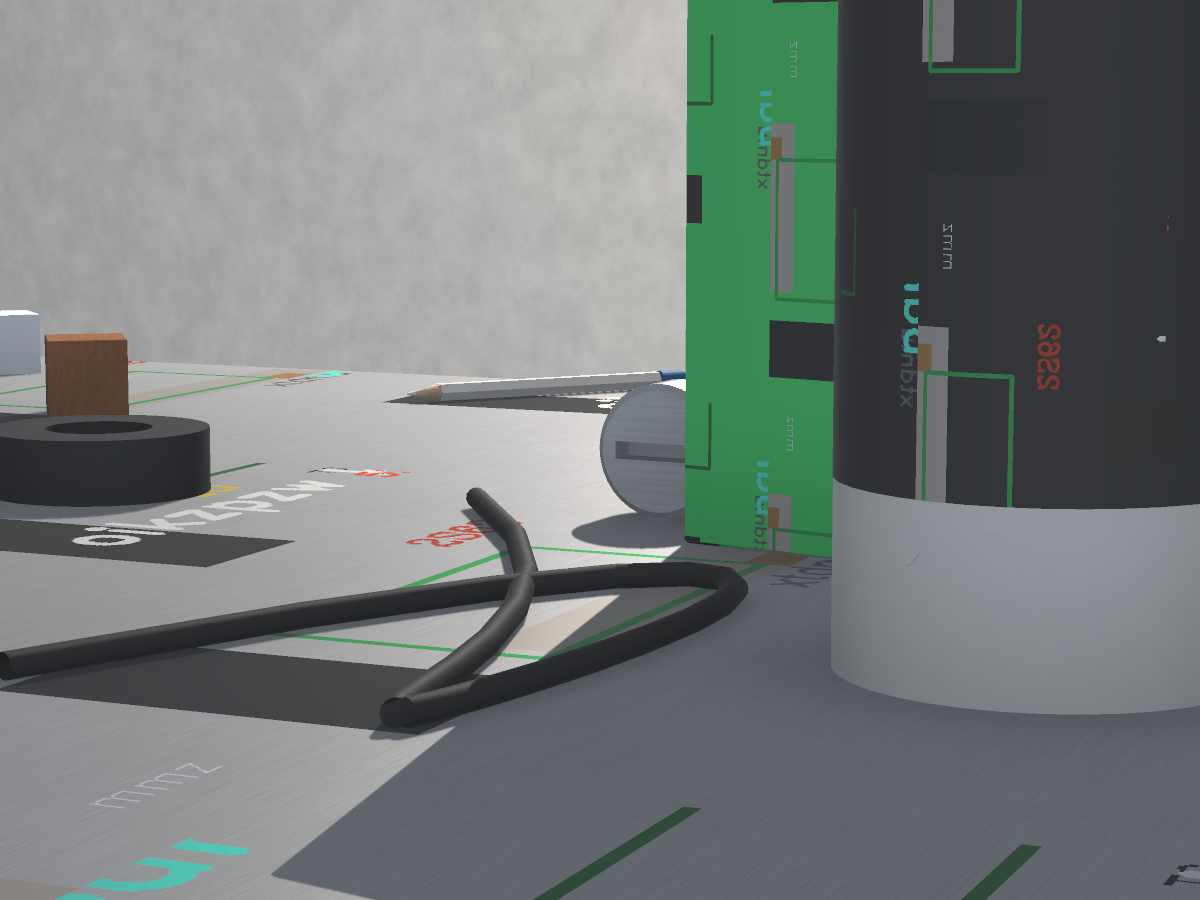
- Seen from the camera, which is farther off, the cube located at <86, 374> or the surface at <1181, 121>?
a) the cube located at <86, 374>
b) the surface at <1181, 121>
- a
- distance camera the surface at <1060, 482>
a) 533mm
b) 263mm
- a
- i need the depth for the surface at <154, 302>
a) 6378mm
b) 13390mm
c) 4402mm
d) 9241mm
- c
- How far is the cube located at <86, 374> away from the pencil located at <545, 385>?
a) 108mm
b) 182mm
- b
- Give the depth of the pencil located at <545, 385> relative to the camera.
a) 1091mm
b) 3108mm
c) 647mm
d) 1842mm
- a
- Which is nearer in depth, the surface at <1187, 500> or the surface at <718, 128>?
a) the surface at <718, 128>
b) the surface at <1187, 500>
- b
